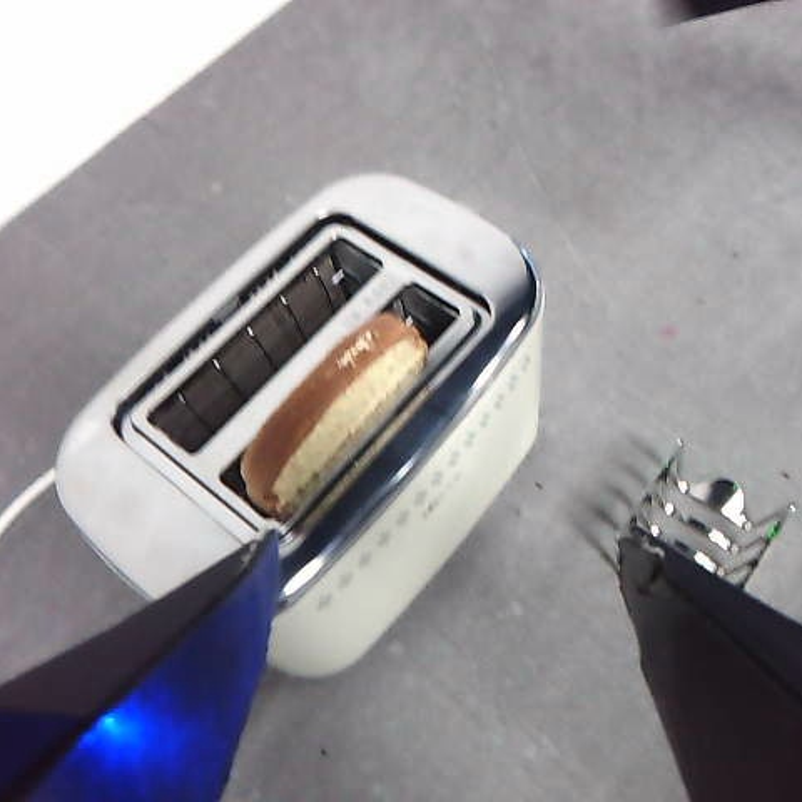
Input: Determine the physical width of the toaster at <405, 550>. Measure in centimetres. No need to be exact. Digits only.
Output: 23
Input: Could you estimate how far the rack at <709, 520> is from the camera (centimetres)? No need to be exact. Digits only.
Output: 50
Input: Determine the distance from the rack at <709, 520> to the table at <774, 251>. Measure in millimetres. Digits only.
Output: 235
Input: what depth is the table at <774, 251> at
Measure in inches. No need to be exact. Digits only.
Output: 24
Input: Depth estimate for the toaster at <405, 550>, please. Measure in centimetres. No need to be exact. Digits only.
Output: 41
